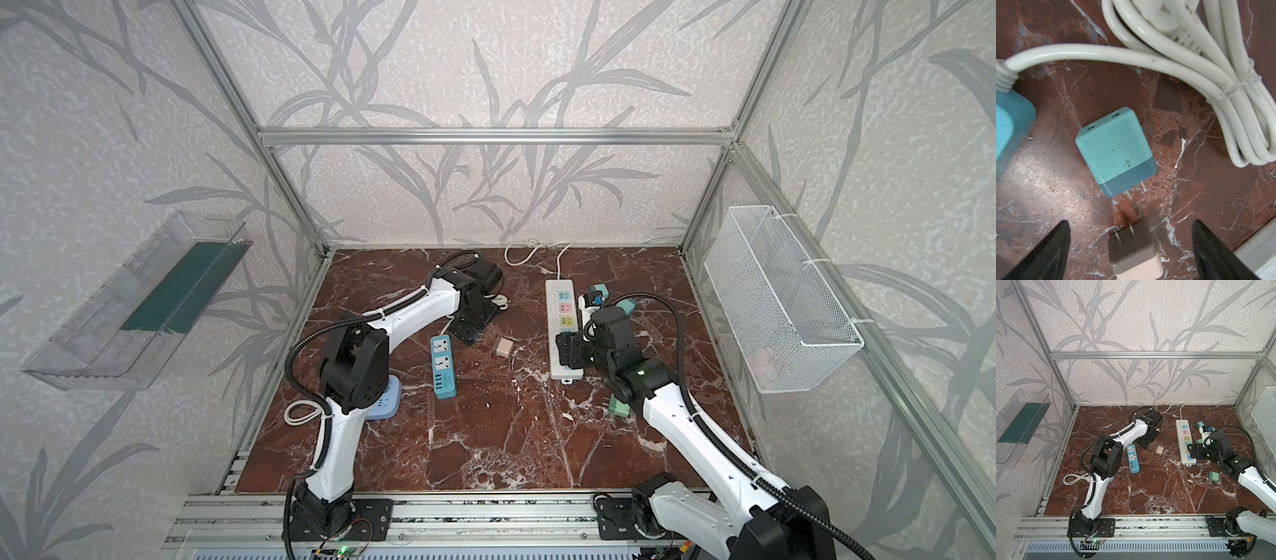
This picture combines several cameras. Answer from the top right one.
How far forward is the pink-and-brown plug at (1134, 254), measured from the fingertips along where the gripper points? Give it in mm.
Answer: 15 millimetres
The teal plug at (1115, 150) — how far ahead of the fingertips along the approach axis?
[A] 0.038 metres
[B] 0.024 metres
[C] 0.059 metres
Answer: [B]
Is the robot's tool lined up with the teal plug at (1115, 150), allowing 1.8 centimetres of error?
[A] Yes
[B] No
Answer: [B]
